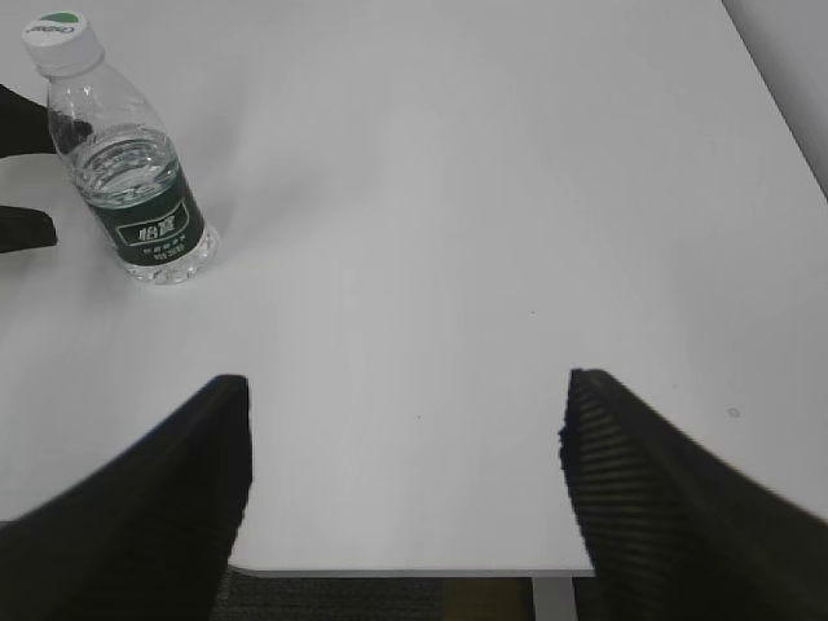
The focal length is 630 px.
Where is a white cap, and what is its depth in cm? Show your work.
Pixel: (65, 48)
Endpoints: (33, 59), (92, 28)
Apparent span = √((92 − 33)² + (59 − 28)²) = 67 px
True span ≈ 3.2 cm
Depth = focal length × true span ÷ apparent span = 630 × 3.2 ÷ 67 = 30.1 cm
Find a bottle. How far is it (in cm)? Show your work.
Pixel: (117, 152)
Endpoints: (69, 172), (160, 122)
Apparent span = √((160 − 69)² + (172 − 122)²) = 104 px
True span ≈ 5.6 cm
Depth = focal length × true span ÷ apparent span = 630 × 5.6 ÷ 104 = 33.9 cm
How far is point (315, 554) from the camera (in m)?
0.323
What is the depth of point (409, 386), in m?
0.378
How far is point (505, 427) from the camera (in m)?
0.361
